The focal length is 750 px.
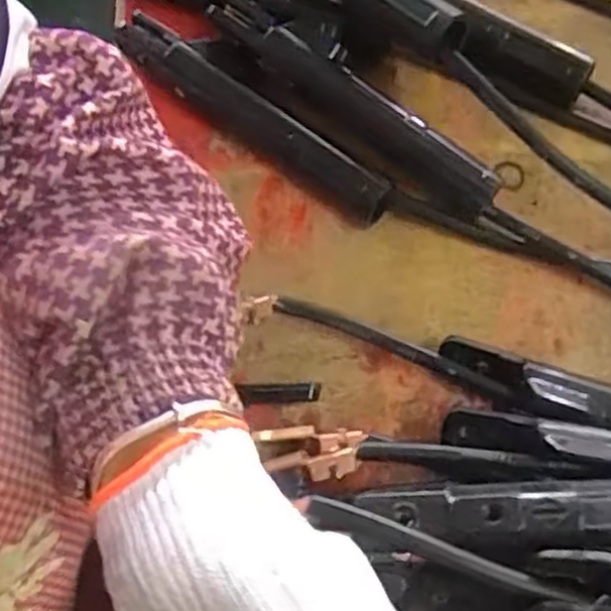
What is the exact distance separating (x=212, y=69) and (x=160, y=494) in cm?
28.7

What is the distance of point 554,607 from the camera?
0.277m

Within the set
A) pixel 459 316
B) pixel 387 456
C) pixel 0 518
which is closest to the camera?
pixel 0 518

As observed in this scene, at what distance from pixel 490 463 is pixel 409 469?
1.43 inches

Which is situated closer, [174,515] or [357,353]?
[174,515]

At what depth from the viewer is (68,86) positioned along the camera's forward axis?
296 millimetres

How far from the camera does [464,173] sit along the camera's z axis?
15.75 inches

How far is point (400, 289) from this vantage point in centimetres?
40.9

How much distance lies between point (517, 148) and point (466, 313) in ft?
0.354

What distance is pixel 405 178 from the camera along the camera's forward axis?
40.9 centimetres

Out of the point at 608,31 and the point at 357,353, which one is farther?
the point at 608,31

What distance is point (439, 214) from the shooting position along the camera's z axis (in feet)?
1.345

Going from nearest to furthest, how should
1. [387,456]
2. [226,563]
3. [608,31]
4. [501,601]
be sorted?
[226,563]
[501,601]
[387,456]
[608,31]

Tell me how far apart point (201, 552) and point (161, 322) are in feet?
0.274

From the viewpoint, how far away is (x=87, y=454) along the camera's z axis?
245 millimetres

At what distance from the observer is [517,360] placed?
1.218 feet

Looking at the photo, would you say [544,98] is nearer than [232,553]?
No

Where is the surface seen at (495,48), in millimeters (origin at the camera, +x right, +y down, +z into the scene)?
(110, -148, 430)

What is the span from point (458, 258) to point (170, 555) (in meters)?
0.252

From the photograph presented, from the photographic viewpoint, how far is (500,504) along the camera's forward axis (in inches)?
11.85

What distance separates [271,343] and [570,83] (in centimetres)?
22.4

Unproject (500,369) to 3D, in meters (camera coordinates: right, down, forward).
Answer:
(0.097, 0.032, 0.373)

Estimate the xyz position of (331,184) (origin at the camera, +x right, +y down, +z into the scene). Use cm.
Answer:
(1.4, -6.8, 42.1)
